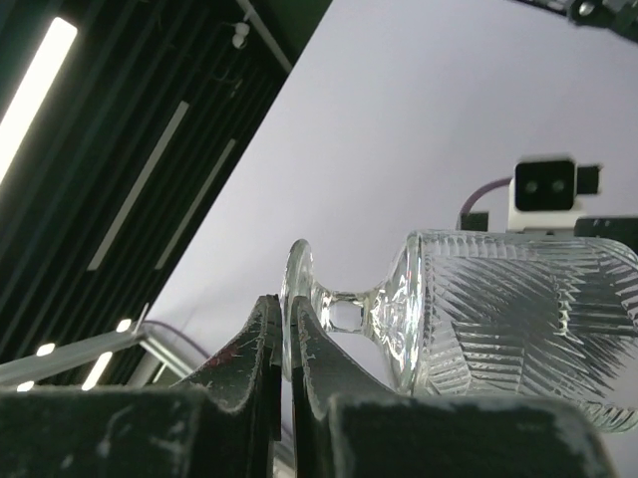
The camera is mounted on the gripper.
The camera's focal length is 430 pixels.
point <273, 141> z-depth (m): 0.9
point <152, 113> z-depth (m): 2.2
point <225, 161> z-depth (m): 3.1
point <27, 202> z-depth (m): 1.8
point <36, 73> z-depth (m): 1.6
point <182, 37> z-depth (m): 2.1
